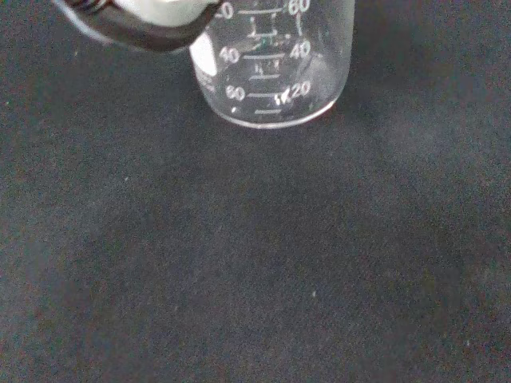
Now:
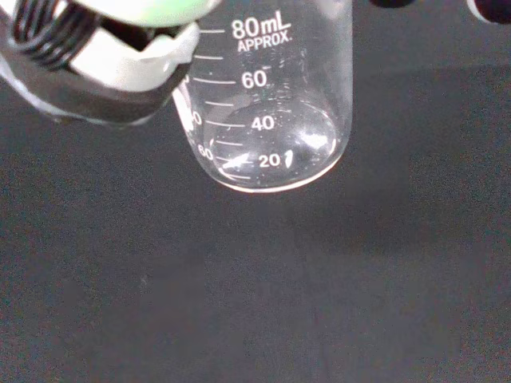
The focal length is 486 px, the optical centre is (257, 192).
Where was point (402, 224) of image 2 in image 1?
out of view
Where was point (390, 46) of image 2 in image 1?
out of view
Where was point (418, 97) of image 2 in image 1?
out of view
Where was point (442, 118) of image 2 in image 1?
out of view
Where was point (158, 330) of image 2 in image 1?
[101, 105]
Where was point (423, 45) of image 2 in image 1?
out of view
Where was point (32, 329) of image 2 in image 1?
out of view
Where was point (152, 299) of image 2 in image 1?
[88, 75]
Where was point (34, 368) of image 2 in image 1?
out of view
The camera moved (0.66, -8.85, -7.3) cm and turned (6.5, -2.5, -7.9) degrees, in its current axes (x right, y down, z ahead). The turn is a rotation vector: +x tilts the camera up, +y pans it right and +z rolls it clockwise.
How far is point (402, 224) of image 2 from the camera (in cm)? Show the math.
Match in image 1: out of view, so can't triangulate
Depth by eye ≈ 30.2 cm
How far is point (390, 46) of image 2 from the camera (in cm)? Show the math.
Match in image 1: out of view, so can't triangulate
Depth by eye ≈ 48.0 cm
